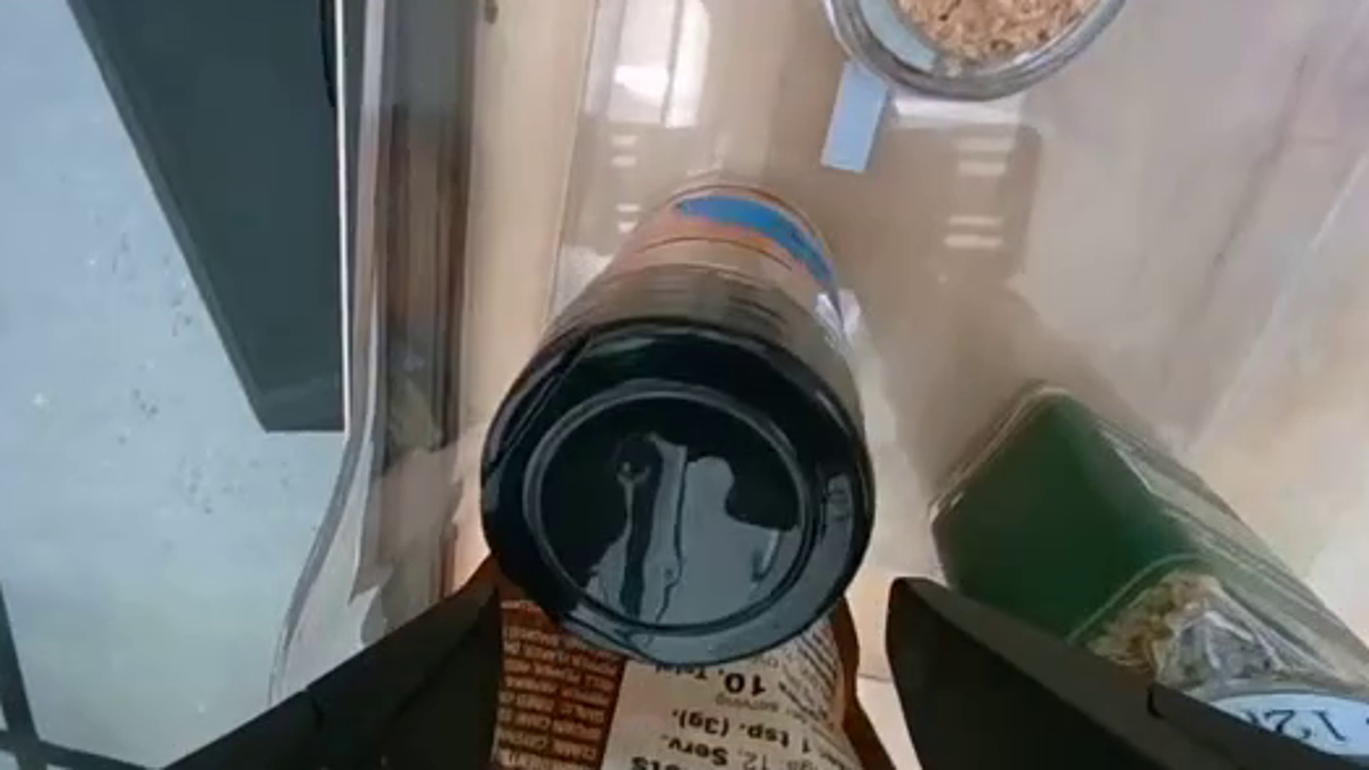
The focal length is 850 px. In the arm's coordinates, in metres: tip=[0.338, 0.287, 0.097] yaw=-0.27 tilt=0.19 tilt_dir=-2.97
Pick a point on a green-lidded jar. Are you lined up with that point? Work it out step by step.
Green-lidded jar: pixel (1127, 570)
Spot straight below the gripper: (725, 380)
Gap right in the image ≈ 0.062 m
Gap up in the image ≈ -0.004 m
Image right, in the arm's axes = (cos(yaw), sin(yaw)) = (cos(-0.27), sin(-0.27)) = (0.964, -0.267)
Image up, in the arm's axes = (-sin(yaw), cos(yaw)) = (0.267, 0.964)
Move = gap right × image right + gap up × image up = 0.062 × (0.964, -0.267) + (-0.004) × (0.267, 0.964) = (0.059, -0.020) m
Target = tip + move = (0.338, 0.287) + (0.059, -0.020) = (0.397, 0.267) m
Length of the move = √(0.059² + (-0.020)²) = 0.062 m
Lined up (within 0.02 m)? 0.062 ≥ 0.02, so no
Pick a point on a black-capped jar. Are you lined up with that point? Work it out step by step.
Black-capped jar: pixel (683, 492)
Spot straight below the gripper: (725, 380)
Gap right in the image ≈ -0.001 m
Gap up in the image ≈ 0.026 m (measured in the arm's xy plane; from this camera angle, the point appears below the landing spot)
Image right, in the arm's axes = (cos(yaw), sin(yaw)) = (cos(-0.27), sin(-0.27)) = (0.964, -0.267)
Image up, in the arm's axes = (-sin(yaw), cos(yaw)) = (0.267, 0.964)
Move = gap right × image right + gap up × image up = -0.001 × (0.964, -0.267) + 0.026 × (0.267, 0.964) = (0.006, 0.025) m
Target = tip + move = (0.338, 0.287) + (0.006, 0.025) = (0.344, 0.312) m
Length of the move = √(0.006² + 0.025²) = 0.026 m
Lined up (within 0.02 m)? 0.026 ≥ 0.02, so no
